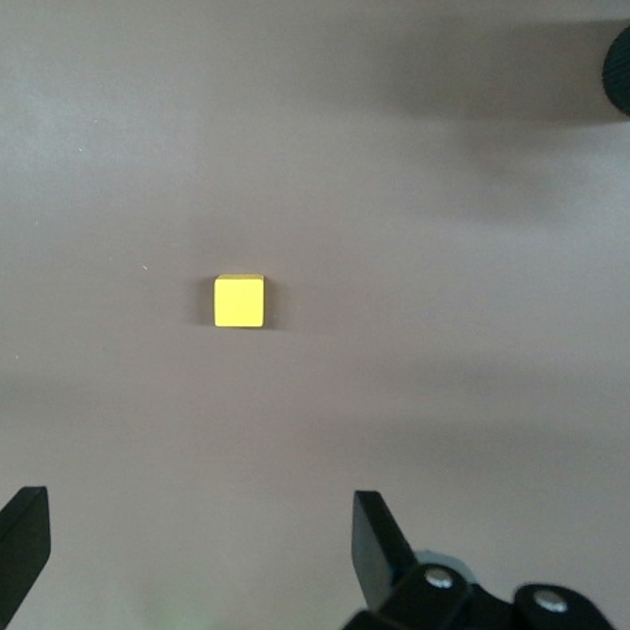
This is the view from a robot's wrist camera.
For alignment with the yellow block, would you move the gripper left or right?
right
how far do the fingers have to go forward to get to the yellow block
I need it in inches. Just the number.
14.7
